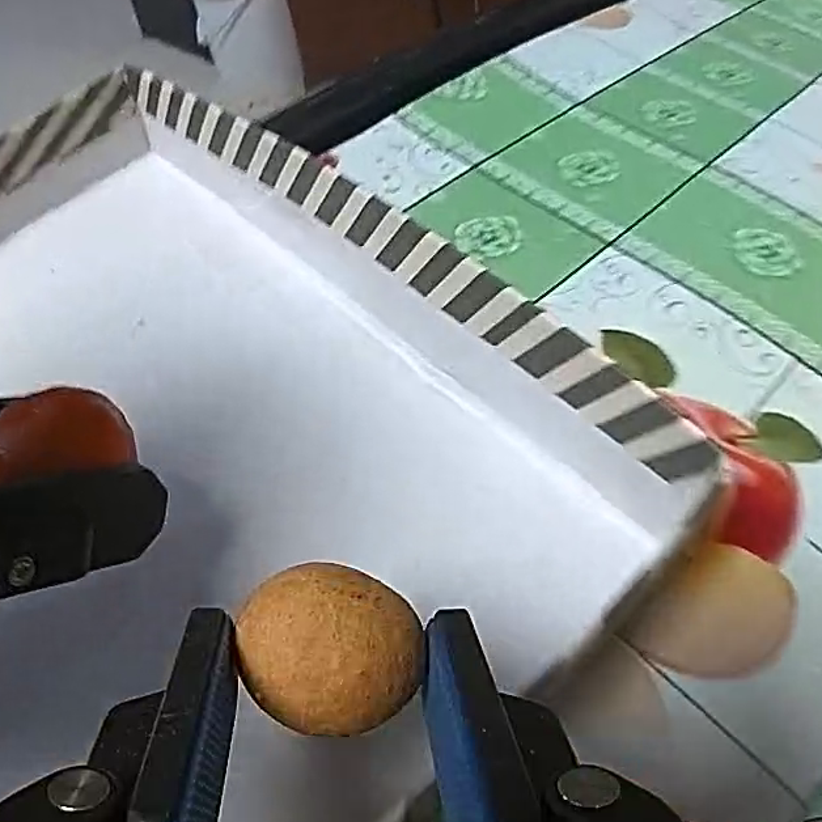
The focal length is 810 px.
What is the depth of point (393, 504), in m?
0.179
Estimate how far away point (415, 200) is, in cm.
25.4
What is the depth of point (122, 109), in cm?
25.3
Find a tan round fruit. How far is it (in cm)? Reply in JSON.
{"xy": [325, 644], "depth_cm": 10.4}
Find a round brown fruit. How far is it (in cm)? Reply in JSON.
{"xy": [56, 431], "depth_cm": 15.2}
